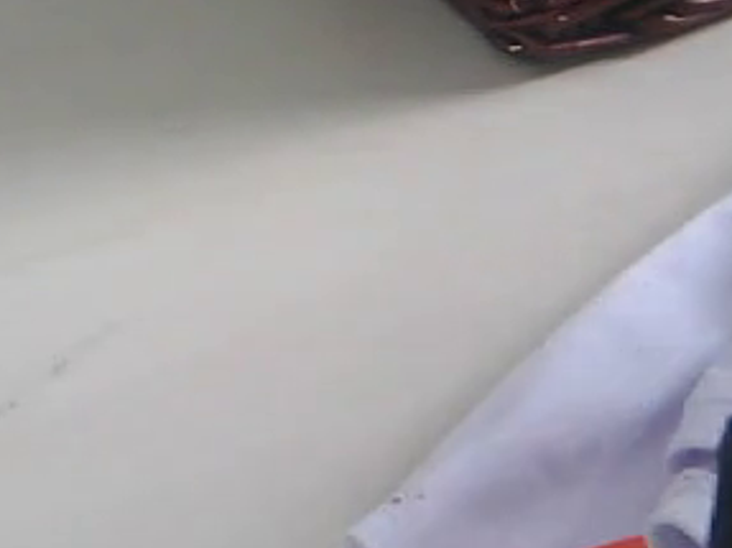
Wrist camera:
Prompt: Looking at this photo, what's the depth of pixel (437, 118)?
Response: Measured from the camera, pixel (437, 118) is 458 millimeters away.

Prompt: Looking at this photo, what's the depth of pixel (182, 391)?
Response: Measured from the camera, pixel (182, 391) is 367 millimeters away.

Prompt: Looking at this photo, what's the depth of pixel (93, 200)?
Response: Measured from the camera, pixel (93, 200) is 448 millimeters away.

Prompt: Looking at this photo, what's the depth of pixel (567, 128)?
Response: Measured from the camera, pixel (567, 128) is 444 millimeters away.

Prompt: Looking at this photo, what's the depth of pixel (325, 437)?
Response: Measured from the camera, pixel (325, 437) is 347 millimeters away.

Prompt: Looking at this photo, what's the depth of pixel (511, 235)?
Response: Measured from the camera, pixel (511, 235) is 403 millimeters away.

